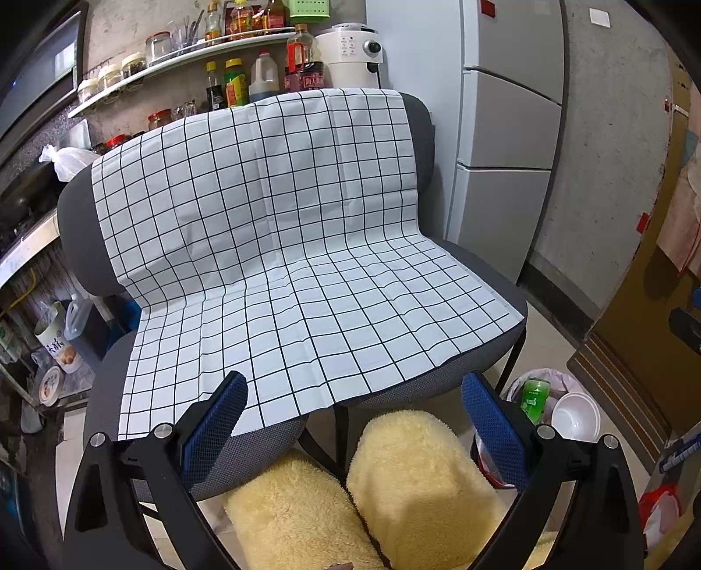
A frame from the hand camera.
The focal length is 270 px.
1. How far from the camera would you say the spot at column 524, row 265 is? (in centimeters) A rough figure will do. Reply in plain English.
109cm.
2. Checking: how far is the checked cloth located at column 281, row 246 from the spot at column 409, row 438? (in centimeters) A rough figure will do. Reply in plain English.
roughly 43cm
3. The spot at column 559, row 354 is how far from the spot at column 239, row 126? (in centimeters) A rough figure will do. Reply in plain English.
About 127cm.
